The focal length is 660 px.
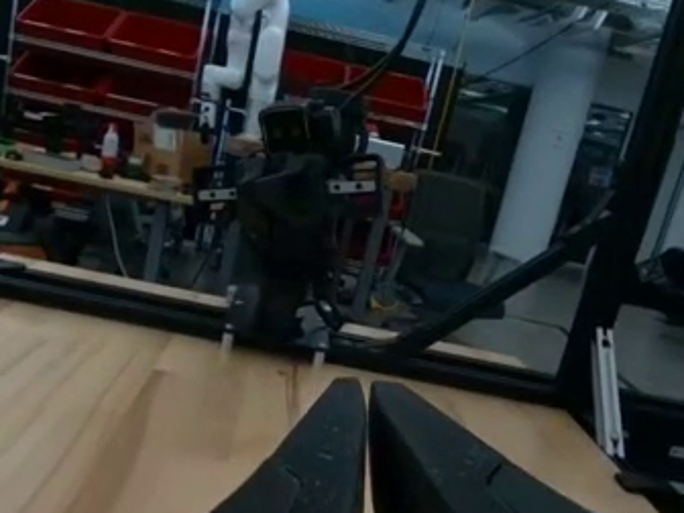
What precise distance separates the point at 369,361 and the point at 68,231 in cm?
273.2

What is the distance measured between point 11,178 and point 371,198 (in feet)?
9.188

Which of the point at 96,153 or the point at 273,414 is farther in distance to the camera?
the point at 96,153

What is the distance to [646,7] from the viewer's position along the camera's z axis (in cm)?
504.1

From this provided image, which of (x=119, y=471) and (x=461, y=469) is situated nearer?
(x=461, y=469)

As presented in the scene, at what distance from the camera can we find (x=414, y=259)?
3.670 metres

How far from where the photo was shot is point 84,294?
77.4cm

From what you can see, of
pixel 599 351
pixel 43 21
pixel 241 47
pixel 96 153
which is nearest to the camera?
pixel 599 351

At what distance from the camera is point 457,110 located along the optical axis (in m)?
5.136

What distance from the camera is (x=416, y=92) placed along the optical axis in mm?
4954

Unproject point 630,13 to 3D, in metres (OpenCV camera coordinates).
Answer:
(2.118, -1.786, 5.057)

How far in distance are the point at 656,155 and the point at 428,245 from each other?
9.610 feet

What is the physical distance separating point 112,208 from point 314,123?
2922mm

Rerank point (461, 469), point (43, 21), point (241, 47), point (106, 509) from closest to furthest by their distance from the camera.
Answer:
point (461, 469), point (106, 509), point (241, 47), point (43, 21)

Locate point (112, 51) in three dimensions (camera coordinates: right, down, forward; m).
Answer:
(-1.438, -1.276, 4.137)

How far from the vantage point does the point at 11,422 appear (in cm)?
47.9

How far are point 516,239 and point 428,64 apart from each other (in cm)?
149.8

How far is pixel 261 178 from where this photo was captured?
557 millimetres

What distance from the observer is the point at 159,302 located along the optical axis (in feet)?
2.666

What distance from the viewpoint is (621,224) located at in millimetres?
768

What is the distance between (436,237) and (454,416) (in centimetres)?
302.2

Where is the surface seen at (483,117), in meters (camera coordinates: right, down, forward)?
(1.071, -1.055, 5.155)

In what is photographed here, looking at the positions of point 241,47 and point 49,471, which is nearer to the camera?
point 49,471
